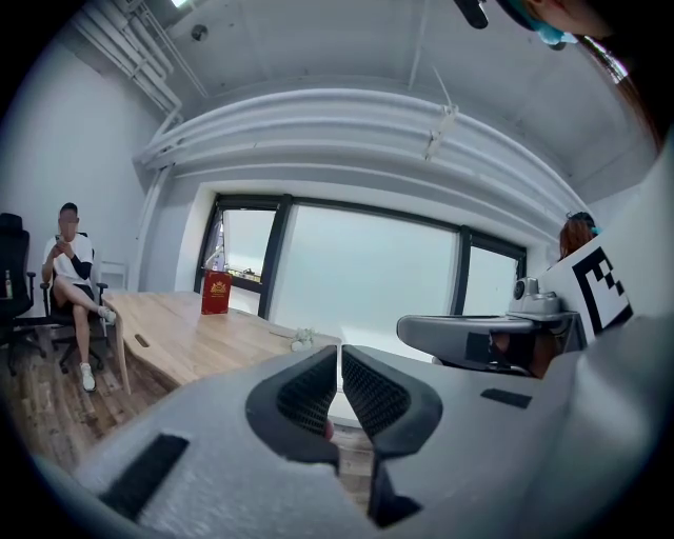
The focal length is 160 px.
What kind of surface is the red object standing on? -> It is standing on a light wooden tabletop.
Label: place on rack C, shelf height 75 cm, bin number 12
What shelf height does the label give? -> 75 cm
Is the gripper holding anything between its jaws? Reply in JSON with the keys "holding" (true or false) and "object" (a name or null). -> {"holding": false, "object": null}
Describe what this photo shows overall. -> A fisheye view from a gripper looks across a room with pale walls, large pipes near the ceiling and frosted windows with dark frames. A light wooden table with a red box on it stands to the left, and a person in a white top sits on a chair beyond it. Another gripper-like device with a black-and-white marker is on the right, near someone with reddish hair.
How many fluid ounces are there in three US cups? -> Three US cups are 24 US fluid ounces.
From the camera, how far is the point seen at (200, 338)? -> 0.52m
